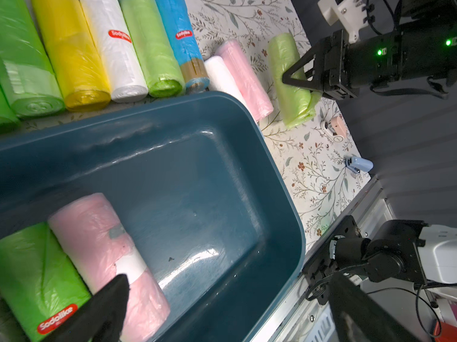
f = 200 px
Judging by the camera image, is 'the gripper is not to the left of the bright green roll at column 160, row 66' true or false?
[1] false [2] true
[2]
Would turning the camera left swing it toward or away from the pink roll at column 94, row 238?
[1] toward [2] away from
[1]
